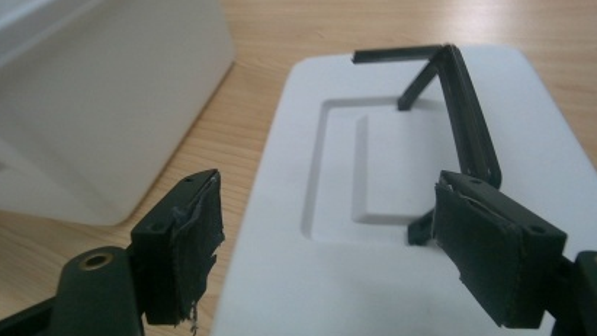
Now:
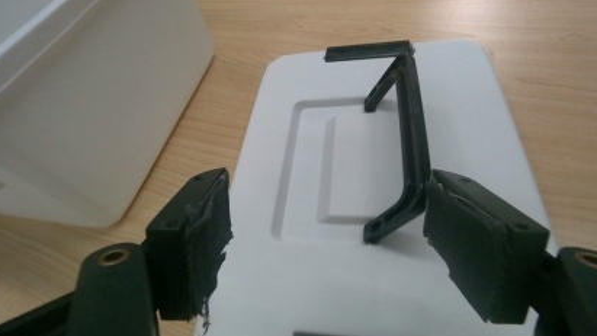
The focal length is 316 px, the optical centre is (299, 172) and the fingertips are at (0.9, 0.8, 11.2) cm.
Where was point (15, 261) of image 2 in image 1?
[7, 261]
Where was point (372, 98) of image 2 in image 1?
[407, 96]
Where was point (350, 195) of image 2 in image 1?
[390, 193]
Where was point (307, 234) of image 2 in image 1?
[341, 234]
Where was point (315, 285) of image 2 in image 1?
[353, 289]
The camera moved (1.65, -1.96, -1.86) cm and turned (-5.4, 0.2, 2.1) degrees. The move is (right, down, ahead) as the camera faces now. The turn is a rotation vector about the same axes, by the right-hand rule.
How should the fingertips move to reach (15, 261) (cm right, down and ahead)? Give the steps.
In image 1: (7, 261)
Lens distortion: small
With the camera's turn undone = (7, 261) rotated by (5.4, -0.2, -2.1) degrees = (15, 240)
Parallax in y = 240 − 261 = -21 px
Pixels from centre = 240 − 172 = 68 px
Depth = (focal length × move down − pixels from centre × move ahead) / parallax = (316 × (-1.96) − 68 × (-1.86)) / (-21) = (-619.36 − (-126.48)) / (-21) = -492.88 / (-21) = 23.5 cm
Right of the camera ≈ -21.3 cm
Down from the camera ≈ 6.6 cm
Offset = (right, down, depth) − fingertips = (-21.3, 6.6, 23.5) − (0.9, 0.8, 11.2) = (-22.2, 5.8, 12.3) cm
Would closing now pinch that exact spot? no
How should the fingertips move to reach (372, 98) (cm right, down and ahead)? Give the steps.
In image 1: (407, 96)
Lens distortion: small
With the camera's turn undone = (407, 96) rotated by (5.4, -0.2, -2.1) degrees = (405, 60)
Parallax in y = 60 − 98 = -38 px
Pixels from centre = 60 − 172 = -112 px
Depth = (focal length × move down − pixels from centre × move ahead) / parallax = (316 × (-1.96) − (-112) × (-1.86)) / (-38) = (-619.36 − 208.32) / (-38) = -827.68 / (-38) = 21.8 cm
Right of the camera = (x − centre x) × depth / focal length = (372 − 299) × 21.8 / 316 = 5.0 cm
Down from the camera = (y − centre y) × depth / focal length = (98 − 172) × 21.8 / 316 = -5.1 cm
Offset = (right, down, depth) − fingertips = (5.0, -5.1, 21.8) − (0.9, 0.8, 11.2) = (4.1, -5.9, 10.6) cm
Would closing now pinch that exact spot? no
